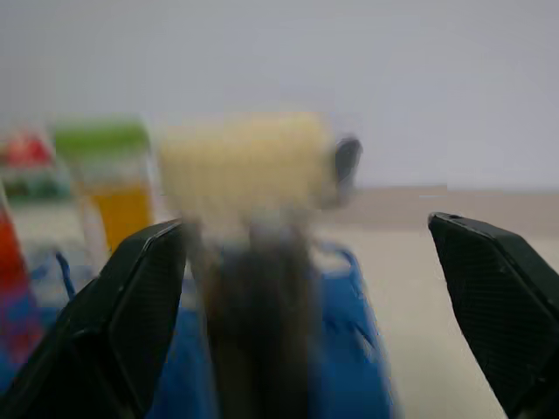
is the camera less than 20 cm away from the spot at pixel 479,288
yep
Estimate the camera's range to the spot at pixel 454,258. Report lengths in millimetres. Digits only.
87
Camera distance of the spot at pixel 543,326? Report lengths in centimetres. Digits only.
5.8
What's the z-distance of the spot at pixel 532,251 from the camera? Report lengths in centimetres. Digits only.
6.9
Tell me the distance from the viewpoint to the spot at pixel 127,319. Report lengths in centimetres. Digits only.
6.2
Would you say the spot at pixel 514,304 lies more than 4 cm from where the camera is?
yep
